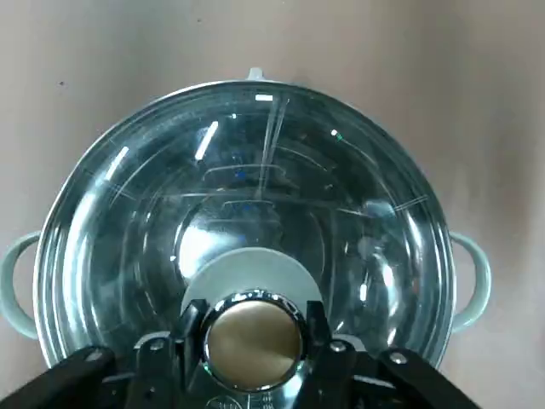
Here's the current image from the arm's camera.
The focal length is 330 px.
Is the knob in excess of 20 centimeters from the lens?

nope

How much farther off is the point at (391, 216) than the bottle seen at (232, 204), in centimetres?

I can't answer that: there isn't a bottle in the photo.

